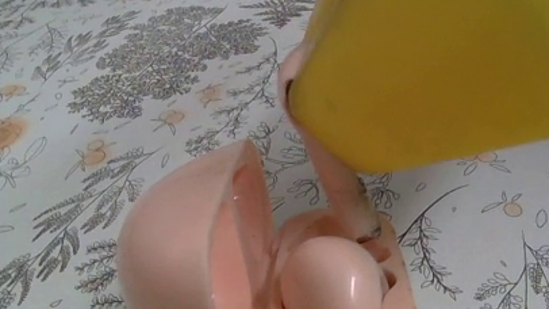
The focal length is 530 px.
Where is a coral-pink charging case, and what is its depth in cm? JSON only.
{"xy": [203, 254], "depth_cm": 5.6}
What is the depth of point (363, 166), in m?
0.066
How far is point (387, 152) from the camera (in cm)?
6.3
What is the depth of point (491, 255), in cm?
21.3
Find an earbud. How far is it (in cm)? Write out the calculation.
Position in the image: (329, 275)
Opposite edges: (281, 296), (382, 296)
Apparent span = 382 - 281 = 101 px
True span ≈ 1.2 cm
Depth = focal length · true span / apparent span = 530 · 1.2 / 101 = 6.3 cm
